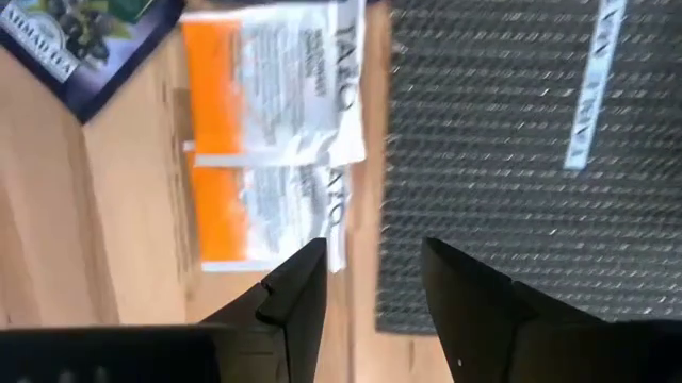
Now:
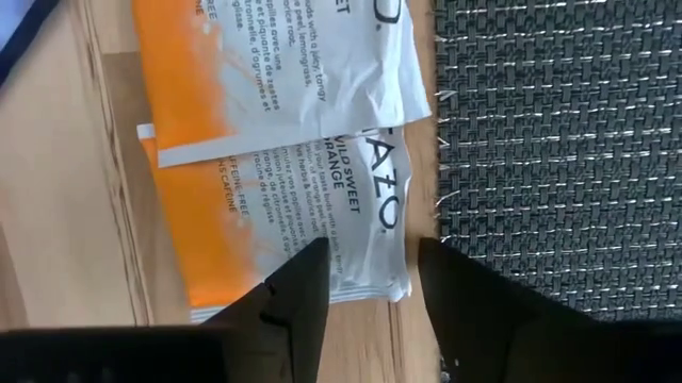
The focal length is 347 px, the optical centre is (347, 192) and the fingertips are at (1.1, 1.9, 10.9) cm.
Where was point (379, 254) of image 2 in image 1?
[328, 239]
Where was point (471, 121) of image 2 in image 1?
[406, 157]
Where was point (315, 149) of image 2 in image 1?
[293, 171]
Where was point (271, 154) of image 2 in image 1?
[265, 171]
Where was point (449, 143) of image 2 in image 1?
[392, 168]
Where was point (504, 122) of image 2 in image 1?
[428, 159]
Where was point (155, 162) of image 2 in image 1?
[195, 163]
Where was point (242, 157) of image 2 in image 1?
[247, 171]
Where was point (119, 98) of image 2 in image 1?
[179, 116]
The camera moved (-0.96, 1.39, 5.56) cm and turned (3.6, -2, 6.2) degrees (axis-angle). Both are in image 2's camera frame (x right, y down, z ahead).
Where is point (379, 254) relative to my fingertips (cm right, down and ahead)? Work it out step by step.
Match in image 1: (328, 239)
Lens distortion: small
Corrected for the turn = (328, 239) rotated by (-3.6, 2, -6.2) degrees = (346, 262)
Parallax in x = 346 − 379 = -33 px
Pixels from centre = 346 − 347 = -1 px
Depth = (focal length × move right − pixels from centre × move ahead) ÷ parallax = (347 × (-0.96) − (-1) × 5.56) ÷ (-33) = (-333.12 − (-5.56)) ÷ (-33) = -327.56 ÷ (-33) = 9.9 cm
Right of the camera = (x − centre x) × depth ÷ focal length = (379 − 347) × 9.9 ÷ 347 = 0.9 cm
Down from the camera = (y − centre y) × depth ÷ focal length = (254 − 192) × 9.9 ÷ 347 = 1.8 cm
Offset = (right, down, depth) − fingertips = (0.9, 1.8, 9.9) − (1.1, 1.9, 10.9) = (-0.2, -0.1, -1.0) cm
If I closed now, would that point be between the fingertips? yes
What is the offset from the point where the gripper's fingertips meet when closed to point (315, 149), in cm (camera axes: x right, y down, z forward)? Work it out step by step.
Match in image 1: (293, 171)
Lens distortion: small
Corrected for the turn = (293, 171) rotated by (-3.6, 2, -6.2) degrees = (305, 198)
Parallax in y = 198 − 149 = 49 px
Pixels from centre = 198 − 192 = 6 px
Depth = (focal length × move down − pixels from centre × move ahead) ÷ parallax = (347 × 1.39 − 6 × 5.56) ÷ 49 = (482.33 − 33.36) ÷ 49 = 448.97 ÷ 49 = 9.2 cm
Right of the camera = (x − centre x) × depth ÷ focal length = (315 − 347) × 9.2 ÷ 347 = -0.8 cm
Down from the camera = (y − centre y) × depth ÷ focal length = (149 − 192) × 9.2 ÷ 347 = -1.1 cm
Offset = (right, down, depth) − fingertips = (-0.8, -1.1, 9.2) − (1.1, 1.9, 10.9) = (-1.9, -3.0, -1.7) cm
If I closed now, would that point be between the fingertips? no
